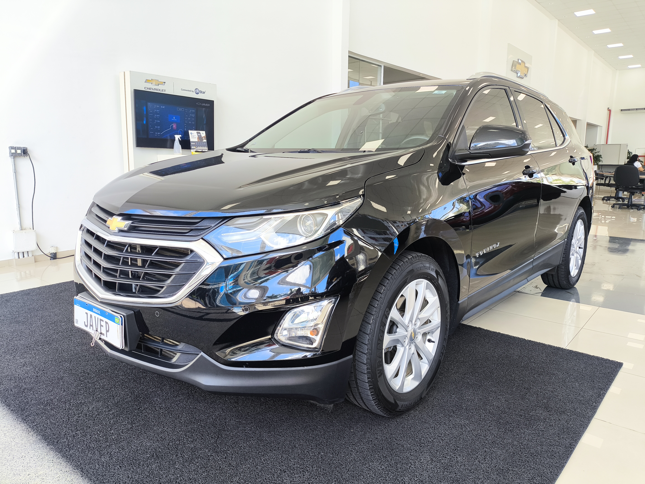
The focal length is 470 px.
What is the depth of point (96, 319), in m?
1.826
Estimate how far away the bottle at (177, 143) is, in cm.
557.7
